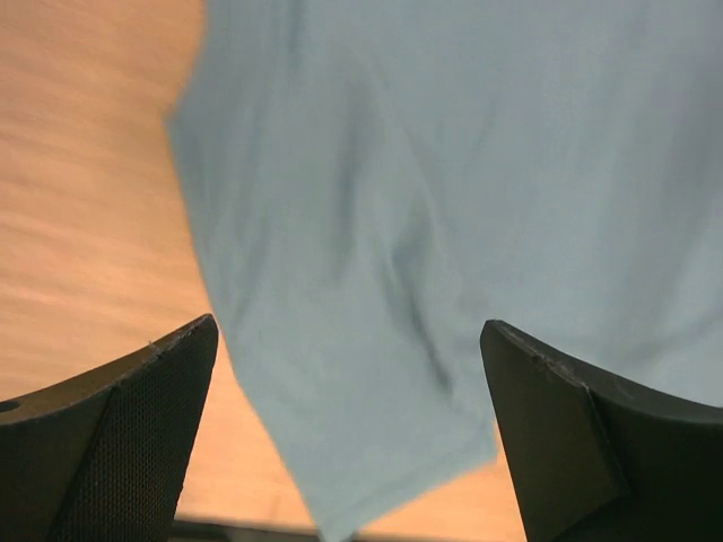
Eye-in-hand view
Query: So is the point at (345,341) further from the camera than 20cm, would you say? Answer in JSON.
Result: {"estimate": true}
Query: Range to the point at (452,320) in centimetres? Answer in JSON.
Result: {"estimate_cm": 39.7}
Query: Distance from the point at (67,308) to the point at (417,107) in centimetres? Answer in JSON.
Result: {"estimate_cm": 31.0}
